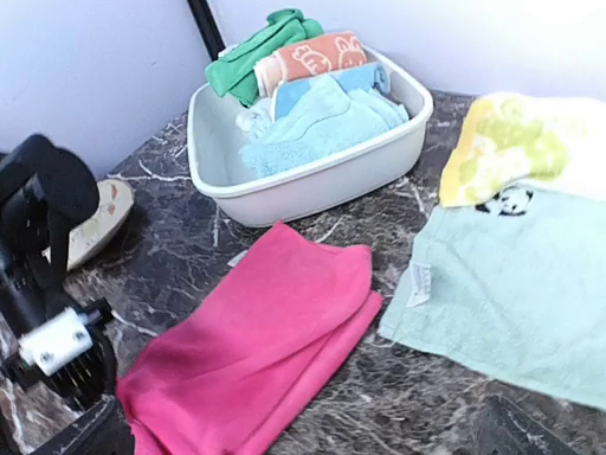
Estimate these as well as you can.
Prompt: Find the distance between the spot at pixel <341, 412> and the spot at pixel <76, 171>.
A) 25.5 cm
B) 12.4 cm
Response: A

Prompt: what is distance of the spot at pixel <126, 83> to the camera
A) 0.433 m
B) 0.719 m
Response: B

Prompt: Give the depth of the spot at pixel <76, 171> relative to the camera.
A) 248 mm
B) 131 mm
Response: A

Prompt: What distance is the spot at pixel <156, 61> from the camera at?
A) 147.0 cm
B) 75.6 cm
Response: B

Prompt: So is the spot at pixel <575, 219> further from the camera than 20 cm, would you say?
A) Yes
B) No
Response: A

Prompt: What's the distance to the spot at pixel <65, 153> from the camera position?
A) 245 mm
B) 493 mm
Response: A

